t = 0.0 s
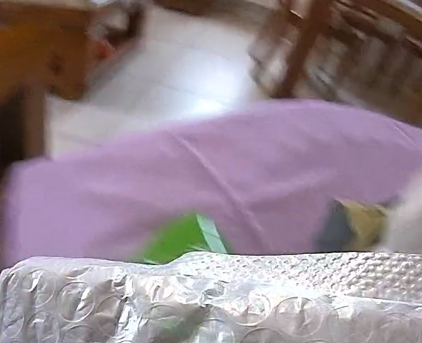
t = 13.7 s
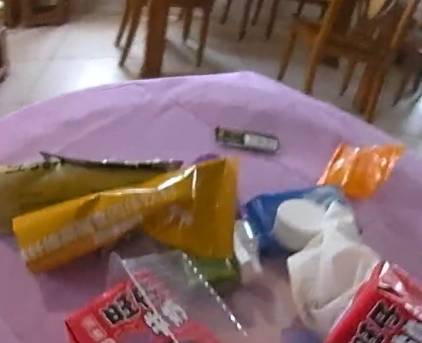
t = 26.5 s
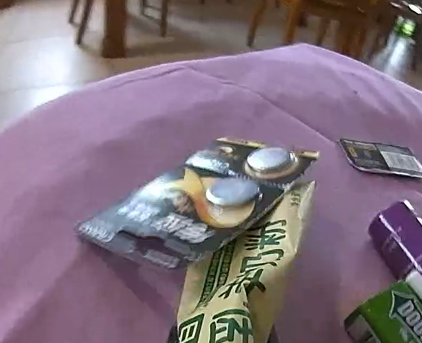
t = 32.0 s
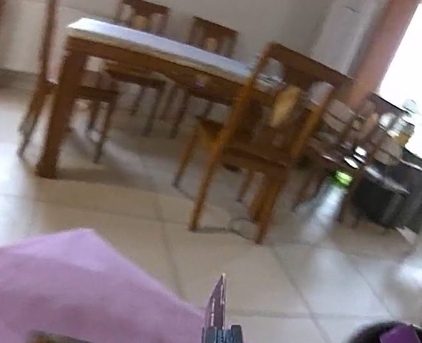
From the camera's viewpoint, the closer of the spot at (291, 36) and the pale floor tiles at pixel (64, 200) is the pale floor tiles at pixel (64, 200).
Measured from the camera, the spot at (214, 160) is 183.3 centimeters away.
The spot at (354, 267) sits 220.2 centimeters from the camera.
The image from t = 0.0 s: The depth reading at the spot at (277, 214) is 20.8 centimeters.
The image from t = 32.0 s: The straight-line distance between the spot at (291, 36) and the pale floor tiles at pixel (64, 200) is 262.8 centimeters.
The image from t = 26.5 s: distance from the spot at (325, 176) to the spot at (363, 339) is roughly 8.9 centimeters
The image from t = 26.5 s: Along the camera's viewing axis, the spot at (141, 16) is 225.2 centimeters out.
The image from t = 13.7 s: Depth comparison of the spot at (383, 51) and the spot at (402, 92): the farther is the spot at (402, 92).
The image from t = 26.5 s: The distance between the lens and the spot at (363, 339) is 12.4 centimeters.
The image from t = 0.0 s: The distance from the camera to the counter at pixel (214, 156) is 23.6 centimeters.
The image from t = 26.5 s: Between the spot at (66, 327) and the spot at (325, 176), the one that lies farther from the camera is the spot at (325, 176).
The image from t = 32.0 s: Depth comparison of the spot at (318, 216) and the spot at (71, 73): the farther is the spot at (318, 216).
